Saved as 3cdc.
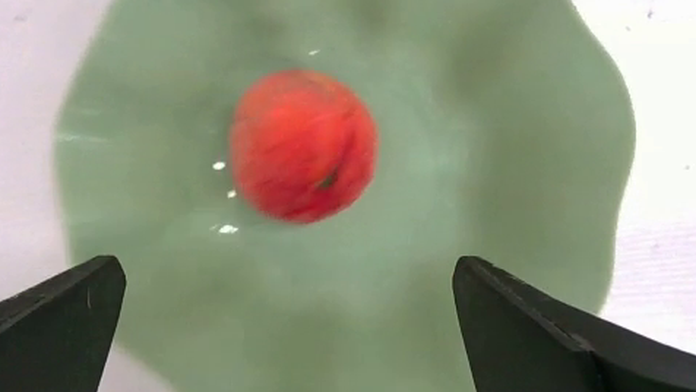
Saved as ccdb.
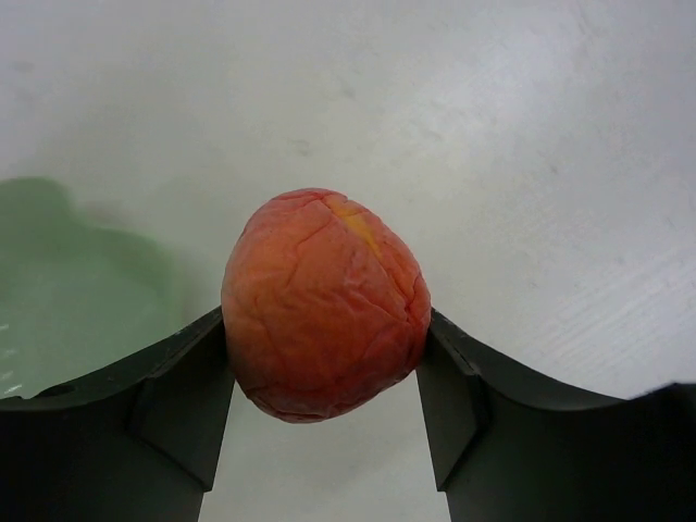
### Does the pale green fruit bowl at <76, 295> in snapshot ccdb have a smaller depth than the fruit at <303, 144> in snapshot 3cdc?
no

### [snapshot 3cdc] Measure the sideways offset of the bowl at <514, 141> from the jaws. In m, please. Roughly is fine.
right by 0.10 metres

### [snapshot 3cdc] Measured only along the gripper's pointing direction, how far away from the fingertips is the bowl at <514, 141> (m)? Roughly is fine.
0.11 metres

